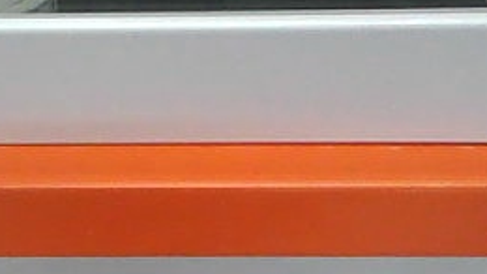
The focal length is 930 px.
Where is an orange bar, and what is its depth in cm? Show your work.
Location: (70, 197)
Edge pixels: (67, 145), (67, 256)
Size in pixels = 256 - 145 = 111 px
Physical size ≈ 3.0 cm
Distance from the camera = focal length × physical size / size in pixels = 930 × 3.0 / 111 = 25.1 cm
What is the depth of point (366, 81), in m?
0.243
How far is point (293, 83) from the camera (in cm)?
24.3
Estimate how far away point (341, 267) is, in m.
0.260
